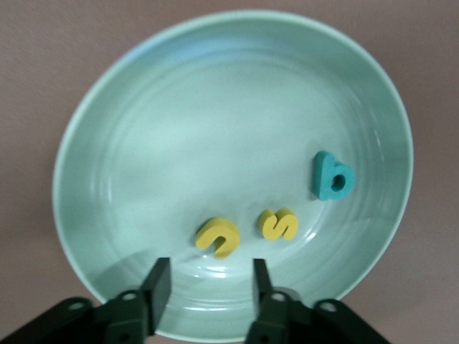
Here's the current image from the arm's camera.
Prompt: Say how far the tool tip is from the green plate near [216, 108]. Write "not visible" for anything that's not in the picture.
Response: About 96 millimetres.

